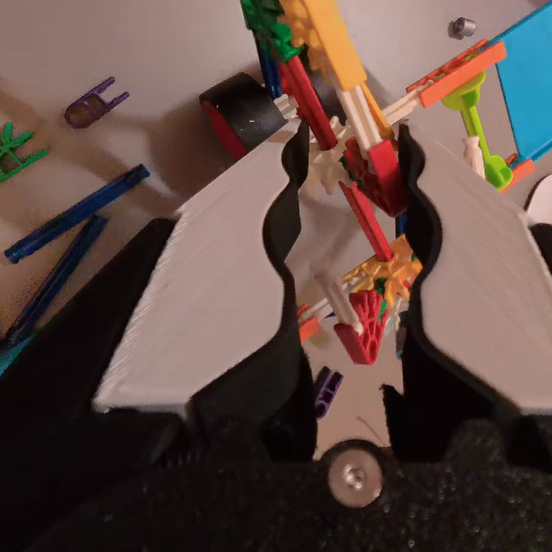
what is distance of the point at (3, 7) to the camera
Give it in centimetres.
It's about 17.4 centimetres away.
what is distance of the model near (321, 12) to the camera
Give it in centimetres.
It's about 9.3 centimetres away.
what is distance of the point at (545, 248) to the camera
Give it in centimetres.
It's about 8.1 centimetres away.
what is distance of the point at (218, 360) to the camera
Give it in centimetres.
It's about 7.4 centimetres away.
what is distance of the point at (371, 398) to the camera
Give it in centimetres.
It's about 26.6 centimetres away.
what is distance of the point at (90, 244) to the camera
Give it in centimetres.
It's about 19.9 centimetres away.
